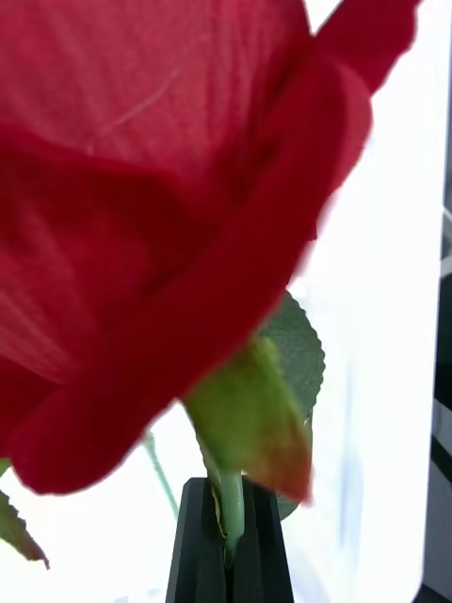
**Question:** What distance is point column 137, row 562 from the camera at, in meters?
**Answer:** about 0.294 meters

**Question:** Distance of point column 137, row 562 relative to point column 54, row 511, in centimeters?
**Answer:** about 8.1 centimeters

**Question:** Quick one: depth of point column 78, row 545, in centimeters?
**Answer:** about 28.0 centimeters

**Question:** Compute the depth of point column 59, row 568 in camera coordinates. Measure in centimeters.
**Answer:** about 27.7 centimeters

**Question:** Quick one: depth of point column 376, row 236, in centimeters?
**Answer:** about 23.8 centimeters

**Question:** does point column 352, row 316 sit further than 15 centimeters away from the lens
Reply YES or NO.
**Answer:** YES

